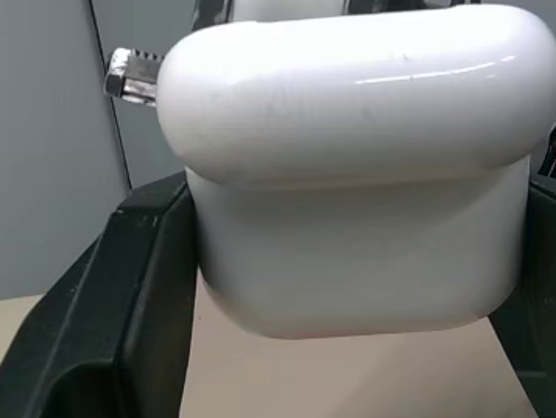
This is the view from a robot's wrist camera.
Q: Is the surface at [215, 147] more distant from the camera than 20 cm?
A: nope
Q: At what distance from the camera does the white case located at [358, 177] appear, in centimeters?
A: 7.6 cm
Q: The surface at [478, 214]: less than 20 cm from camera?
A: yep
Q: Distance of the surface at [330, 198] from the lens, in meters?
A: 0.085 m
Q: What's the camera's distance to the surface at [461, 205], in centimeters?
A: 8.3 cm
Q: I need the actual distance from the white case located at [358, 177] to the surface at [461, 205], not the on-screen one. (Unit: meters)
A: 0.017 m
